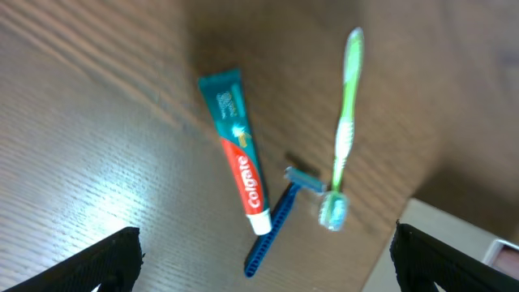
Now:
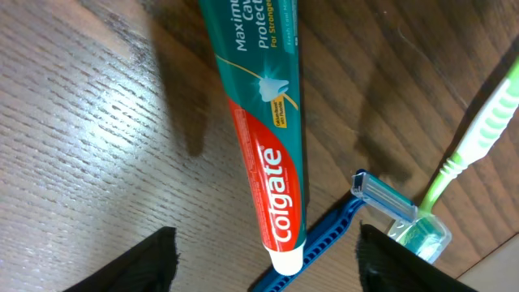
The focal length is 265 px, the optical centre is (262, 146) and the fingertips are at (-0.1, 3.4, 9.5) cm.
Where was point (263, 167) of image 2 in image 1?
[239, 166]
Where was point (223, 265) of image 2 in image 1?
[226, 243]
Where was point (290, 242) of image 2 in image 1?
[260, 207]
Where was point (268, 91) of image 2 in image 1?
[236, 132]
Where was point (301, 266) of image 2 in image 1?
[271, 229]
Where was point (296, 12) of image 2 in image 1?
[243, 102]
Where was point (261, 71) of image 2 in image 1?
[232, 124]
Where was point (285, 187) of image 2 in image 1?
[251, 175]
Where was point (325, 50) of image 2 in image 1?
[258, 115]
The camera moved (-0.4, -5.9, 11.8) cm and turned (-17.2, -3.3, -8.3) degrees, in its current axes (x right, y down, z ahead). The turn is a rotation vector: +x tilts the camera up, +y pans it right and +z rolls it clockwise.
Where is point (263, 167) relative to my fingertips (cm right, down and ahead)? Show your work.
Same point in image 1: (239, 166)
Lens distortion: small
With the camera's turn undone = (239, 166) rotated by (17.2, 3.3, 8.3) degrees = (257, 83)
Disparity in y = 83 - 167 = -84 px
Pixels from centre = 83 - 146 = -63 px
Depth = (focal length * move down - pixels from centre * move ahead) / disparity = (265 * (-5.9) - (-63) * 11.8) / (-84) = (-1563.5 - (-743.4)) / (-84) = -820.1 / (-84) = 9.8 cm
Right of the camera = (x - centre x) * depth / focal length = (263 - 262) * 9.8 / 265 = 0.0 cm
Down from the camera = (y - centre y) * depth / focal length = (167 - 146) * 9.8 / 265 = 0.8 cm
Offset = (right, down, depth) - fingertips = (0.0, 0.8, 9.8) - (-0.1, 3.4, 9.5) = (0.1, -2.6, 0.3) cm
Is that point where the fingertips would close? no
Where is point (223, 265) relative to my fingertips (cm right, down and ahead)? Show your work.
Same point in image 1: (226, 243)
Lens distortion: small
With the camera's turn undone = (226, 243) rotated by (17.2, 3.3, 8.3) degrees = (236, 155)
Disparity in y = 155 - 265 = -110 px
Pixels from centre = 155 - 146 = 9 px
Depth = (focal length * move down - pixels from centre * move ahead) / disparity = (265 * (-5.9) - 9 * 11.8) / (-110) = (-1563.5 - 106.2) / (-110) = -1669.7 / (-110) = 15.2 cm
Right of the camera = (x - centre x) * depth / focal length = (223 - 262) * 15.2 / 265 = -2.2 cm
Down from the camera = (y - centre y) * depth / focal length = (265 - 146) * 15.2 / 265 = 6.8 cm
Offset = (right, down, depth) - fingertips = (-2.2, 6.8, 15.2) - (-0.1, 3.4, 9.5) = (-2.1, 3.4, 5.7) cm
Is that point where the fingertips would close? no
